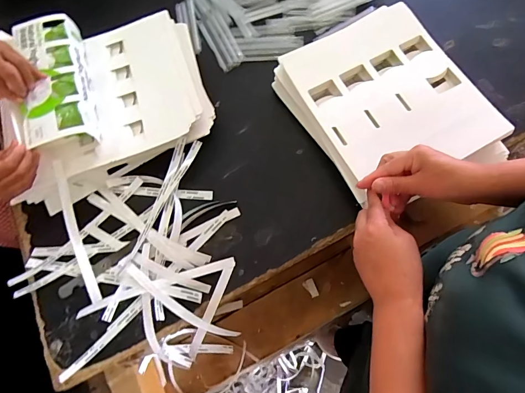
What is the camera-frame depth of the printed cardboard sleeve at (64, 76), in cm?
61.2
